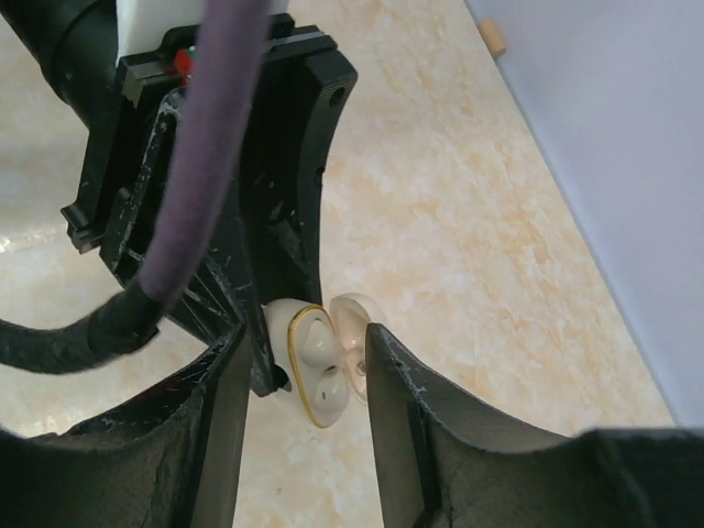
Query: Where along the depth axis is point x=492, y=285, counting from the camera? (Unit: cm) Tell me briefly.
Result: 55.3 centimetres.
Query: At what distance from the camera does point x=86, y=99 appear? (Unit: cm) Tell me briefly.
Result: Close to 15.0 centimetres.
Query: Give the depth of point x=580, y=328 relative to the camera. (Unit: cm) Tell me briefly.
Result: Point x=580, y=328 sits about 58.9 centimetres away.
Query: distance from camera to point x=430, y=312? (Unit: cm) Tell me briefly.
Result: Approximately 50.7 centimetres.
Query: Of point x=617, y=329 and point x=378, y=360, which sits deeper in the scene? Tell me briefly.
Result: Point x=617, y=329 is further.
Query: From the camera, how far is point x=304, y=403? (Unit: cm) Tell me briefly.
Result: Approximately 18.1 centimetres.
Query: Determine the distance from point x=492, y=285 to point x=378, y=360. (Unit: cm) Tell me briefly.
Result: Around 46.1 centimetres.
